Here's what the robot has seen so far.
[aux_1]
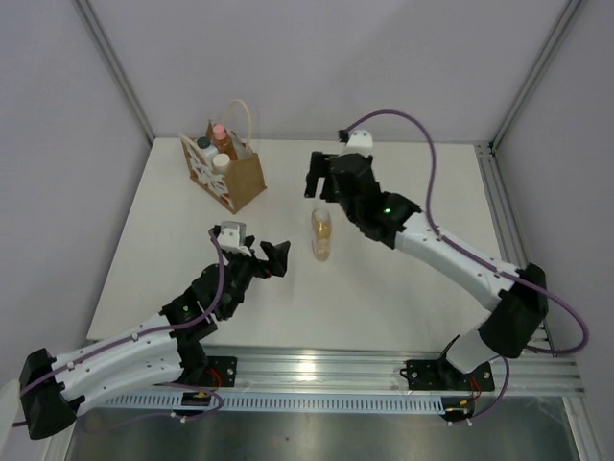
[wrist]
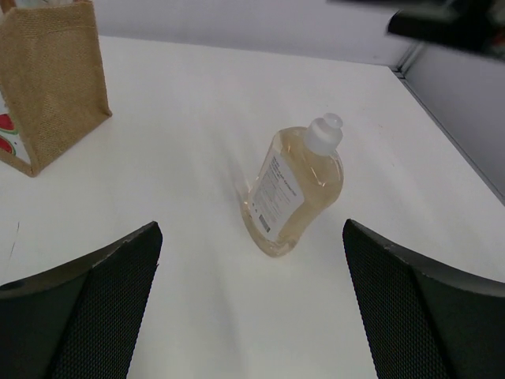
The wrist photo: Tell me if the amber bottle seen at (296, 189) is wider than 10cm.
No.
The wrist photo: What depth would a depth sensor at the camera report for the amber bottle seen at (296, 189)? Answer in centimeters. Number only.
29
